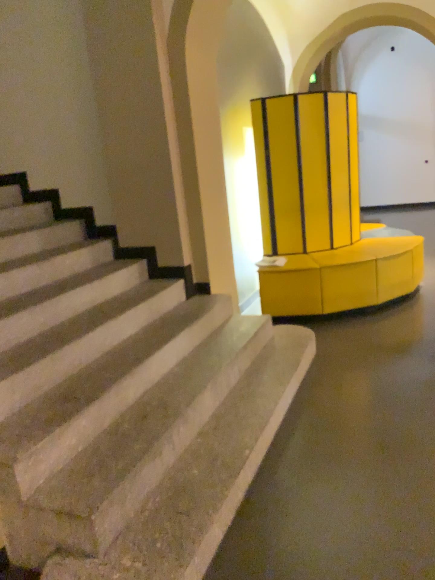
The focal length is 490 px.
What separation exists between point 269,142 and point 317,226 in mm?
895

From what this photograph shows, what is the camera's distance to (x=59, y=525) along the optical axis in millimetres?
1702

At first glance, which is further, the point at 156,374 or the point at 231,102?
the point at 231,102

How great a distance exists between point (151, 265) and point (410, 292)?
2.49 metres

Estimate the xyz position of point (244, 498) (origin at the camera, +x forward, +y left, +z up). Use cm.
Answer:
(209, -12, -92)

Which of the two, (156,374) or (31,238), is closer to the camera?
(156,374)

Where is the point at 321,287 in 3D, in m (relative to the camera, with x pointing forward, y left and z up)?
(4.13, -0.89, -0.03)

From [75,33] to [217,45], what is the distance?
1136mm

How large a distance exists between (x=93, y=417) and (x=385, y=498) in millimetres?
1275

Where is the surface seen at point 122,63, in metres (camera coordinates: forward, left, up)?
(3.31, 0.64, 1.49)

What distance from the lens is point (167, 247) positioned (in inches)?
142

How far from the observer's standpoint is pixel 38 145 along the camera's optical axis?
391cm

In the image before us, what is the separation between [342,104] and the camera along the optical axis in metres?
4.48

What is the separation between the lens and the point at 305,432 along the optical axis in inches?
99.5

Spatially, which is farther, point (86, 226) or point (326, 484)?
point (86, 226)

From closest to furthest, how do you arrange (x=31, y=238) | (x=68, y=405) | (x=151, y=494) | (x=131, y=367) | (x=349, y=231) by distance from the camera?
(x=151, y=494)
(x=68, y=405)
(x=131, y=367)
(x=31, y=238)
(x=349, y=231)

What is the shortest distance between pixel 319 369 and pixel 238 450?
1.25 m

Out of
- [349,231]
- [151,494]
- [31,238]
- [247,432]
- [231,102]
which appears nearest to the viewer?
[151,494]

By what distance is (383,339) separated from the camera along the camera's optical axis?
12.0ft

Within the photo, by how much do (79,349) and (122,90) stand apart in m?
1.87

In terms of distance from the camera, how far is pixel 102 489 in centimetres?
177

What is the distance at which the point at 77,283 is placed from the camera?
10.6 feet

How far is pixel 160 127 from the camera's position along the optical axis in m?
3.34
